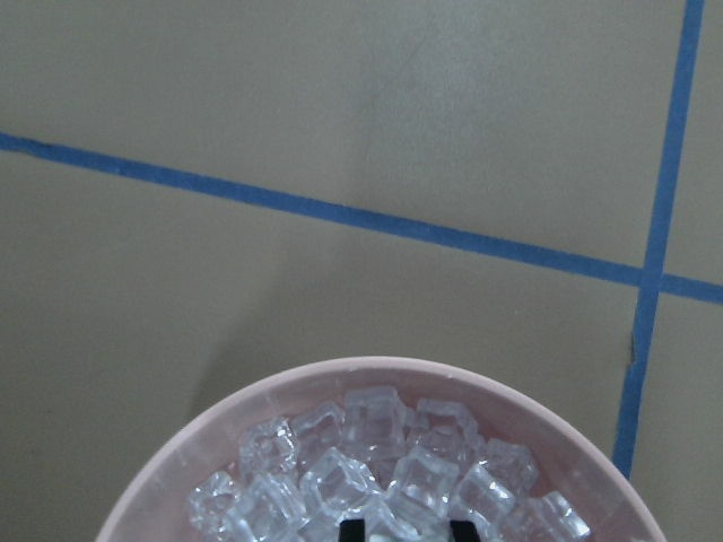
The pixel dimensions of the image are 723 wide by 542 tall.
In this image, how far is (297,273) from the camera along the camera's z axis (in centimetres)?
27.7

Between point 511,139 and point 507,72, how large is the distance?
38mm

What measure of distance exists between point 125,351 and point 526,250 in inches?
8.56

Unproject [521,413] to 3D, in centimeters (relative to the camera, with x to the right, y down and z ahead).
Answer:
(5.5, 5.0, 18.2)

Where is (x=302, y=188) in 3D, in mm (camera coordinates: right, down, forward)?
(-33, -44, 283)

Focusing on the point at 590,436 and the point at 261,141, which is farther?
the point at 261,141

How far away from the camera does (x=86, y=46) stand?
0.30 m

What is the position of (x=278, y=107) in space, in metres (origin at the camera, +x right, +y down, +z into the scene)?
(-0.047, -0.089, 0.289)

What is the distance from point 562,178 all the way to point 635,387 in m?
0.11

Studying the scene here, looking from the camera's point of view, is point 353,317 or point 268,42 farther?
point 268,42

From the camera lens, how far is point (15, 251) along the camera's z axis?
283mm

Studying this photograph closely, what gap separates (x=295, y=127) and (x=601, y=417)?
0.22 metres

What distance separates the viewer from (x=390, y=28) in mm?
293

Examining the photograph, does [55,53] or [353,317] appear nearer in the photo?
[353,317]

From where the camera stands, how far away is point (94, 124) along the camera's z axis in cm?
29.1

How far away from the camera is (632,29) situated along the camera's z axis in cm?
28.9

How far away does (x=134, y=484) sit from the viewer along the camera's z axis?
0.560 feet

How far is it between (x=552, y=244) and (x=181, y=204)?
20.0 cm

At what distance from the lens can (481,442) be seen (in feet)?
0.70

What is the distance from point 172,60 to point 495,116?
183 mm

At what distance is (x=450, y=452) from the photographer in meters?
0.21
